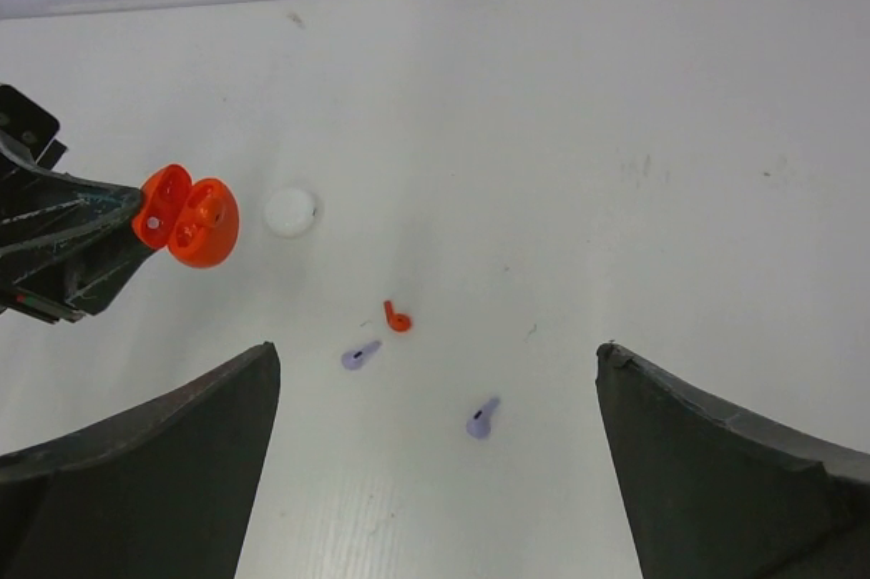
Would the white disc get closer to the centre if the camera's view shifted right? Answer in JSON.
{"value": "no"}
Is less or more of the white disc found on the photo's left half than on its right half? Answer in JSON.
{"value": "more"}
